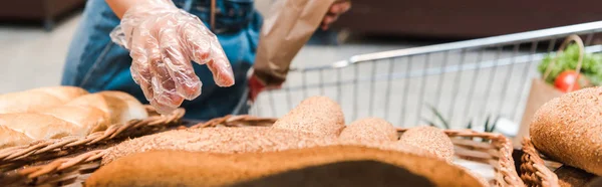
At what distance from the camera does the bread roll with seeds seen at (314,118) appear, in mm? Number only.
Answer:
1015
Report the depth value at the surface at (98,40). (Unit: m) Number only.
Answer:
1.410
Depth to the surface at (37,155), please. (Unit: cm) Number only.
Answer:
94.3
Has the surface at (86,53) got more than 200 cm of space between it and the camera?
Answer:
no
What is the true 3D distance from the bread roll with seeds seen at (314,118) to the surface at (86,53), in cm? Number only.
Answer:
60.7
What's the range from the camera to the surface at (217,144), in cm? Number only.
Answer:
84.0
